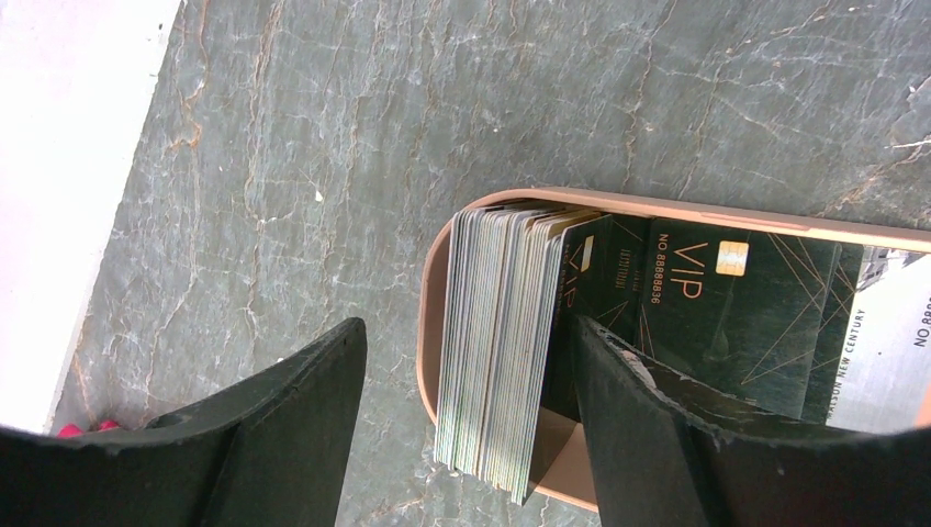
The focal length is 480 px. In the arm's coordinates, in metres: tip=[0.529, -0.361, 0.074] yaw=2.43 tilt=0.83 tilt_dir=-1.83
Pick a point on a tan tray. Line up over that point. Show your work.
Tan tray: pixel (567, 485)
Going straight down, the gripper lands at: (466, 324)
Gap right in the picture ≈ 0.030 m
Gap up in the picture ≈ -0.058 m
Picture right, in the arm's axes = (cos(yaw), sin(yaw)) = (cos(2.43), sin(2.43)) = (-0.757, 0.653)
Picture up, in the arm's axes = (-sin(yaw), cos(yaw)) = (-0.653, -0.757)
Move = gap right × picture right + gap up × picture up = 0.030 × (-0.757, 0.653) + (-0.058) × (-0.653, -0.757) = (0.015, 0.063) m
New position = tip + move = (0.529, -0.361) + (0.015, 0.063) = (0.544, -0.298) m
Length of the move = √(0.015² + 0.063²) = 0.065 m
Lined up already (within 0.02 m)? 0.065 ≥ 0.02, so no
